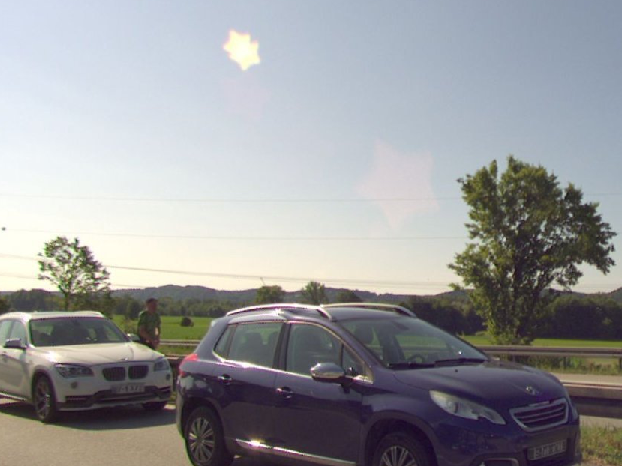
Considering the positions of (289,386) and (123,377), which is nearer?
(289,386)

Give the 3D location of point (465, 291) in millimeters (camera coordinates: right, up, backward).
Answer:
(6379, -2293, -30349)

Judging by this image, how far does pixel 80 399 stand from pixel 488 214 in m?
21.9

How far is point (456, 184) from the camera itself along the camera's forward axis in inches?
1238

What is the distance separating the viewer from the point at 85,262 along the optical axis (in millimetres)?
69393

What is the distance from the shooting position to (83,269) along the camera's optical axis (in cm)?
6899

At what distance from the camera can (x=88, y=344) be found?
1210 centimetres

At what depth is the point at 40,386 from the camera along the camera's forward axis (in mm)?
11223

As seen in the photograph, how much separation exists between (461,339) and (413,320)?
474mm

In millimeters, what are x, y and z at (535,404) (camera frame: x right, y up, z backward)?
(1670, -1238, -5333)

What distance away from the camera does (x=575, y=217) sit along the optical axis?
29462mm

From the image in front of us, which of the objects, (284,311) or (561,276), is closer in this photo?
(284,311)

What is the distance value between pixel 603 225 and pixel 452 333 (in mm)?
23776

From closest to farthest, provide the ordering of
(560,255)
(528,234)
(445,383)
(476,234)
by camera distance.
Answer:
(445,383) < (560,255) < (528,234) < (476,234)

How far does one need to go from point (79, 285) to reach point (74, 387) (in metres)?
61.2

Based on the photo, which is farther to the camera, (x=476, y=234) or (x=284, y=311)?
(x=476, y=234)

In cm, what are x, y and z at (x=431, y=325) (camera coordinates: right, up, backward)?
(111, -82, -677)

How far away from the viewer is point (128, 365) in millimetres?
11235

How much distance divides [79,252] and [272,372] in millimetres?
67152

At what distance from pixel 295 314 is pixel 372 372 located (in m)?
1.20

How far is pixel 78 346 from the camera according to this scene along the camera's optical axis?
1186 centimetres

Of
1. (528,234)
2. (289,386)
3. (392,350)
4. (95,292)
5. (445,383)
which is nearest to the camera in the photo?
(445,383)

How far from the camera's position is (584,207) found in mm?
29024
